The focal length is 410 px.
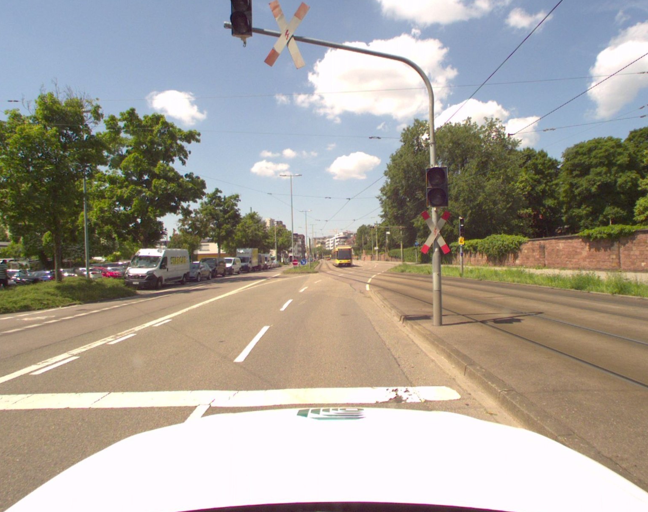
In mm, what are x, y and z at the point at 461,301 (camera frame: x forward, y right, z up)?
(11840, 3954, -1283)

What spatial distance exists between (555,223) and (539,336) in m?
78.0

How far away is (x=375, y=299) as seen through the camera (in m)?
13.9

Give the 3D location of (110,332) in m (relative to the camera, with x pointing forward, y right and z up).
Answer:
(8.95, -4.63, -1.64)

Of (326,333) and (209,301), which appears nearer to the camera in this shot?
(326,333)

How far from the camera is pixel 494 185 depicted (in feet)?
150

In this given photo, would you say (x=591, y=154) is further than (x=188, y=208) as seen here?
Yes

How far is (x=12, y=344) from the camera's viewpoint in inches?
317

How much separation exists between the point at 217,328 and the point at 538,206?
73.1 m

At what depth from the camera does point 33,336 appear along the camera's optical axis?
8.95 meters

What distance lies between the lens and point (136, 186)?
28932 mm

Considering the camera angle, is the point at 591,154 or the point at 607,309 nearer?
the point at 607,309

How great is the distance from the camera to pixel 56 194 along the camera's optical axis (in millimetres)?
18969

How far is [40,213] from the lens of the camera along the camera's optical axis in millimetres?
17605

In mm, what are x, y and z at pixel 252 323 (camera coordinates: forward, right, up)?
(9597, -1665, -1553)

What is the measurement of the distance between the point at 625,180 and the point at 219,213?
6561cm

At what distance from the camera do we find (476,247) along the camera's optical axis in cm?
3885

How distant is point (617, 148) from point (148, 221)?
248 ft

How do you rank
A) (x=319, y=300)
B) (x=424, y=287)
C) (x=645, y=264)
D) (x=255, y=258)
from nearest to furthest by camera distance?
(x=319, y=300) < (x=424, y=287) < (x=645, y=264) < (x=255, y=258)

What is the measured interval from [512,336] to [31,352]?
8.06 m

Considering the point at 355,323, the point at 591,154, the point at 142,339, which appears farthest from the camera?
the point at 591,154

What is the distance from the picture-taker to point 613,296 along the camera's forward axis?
11709mm

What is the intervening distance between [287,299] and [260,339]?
24.1ft
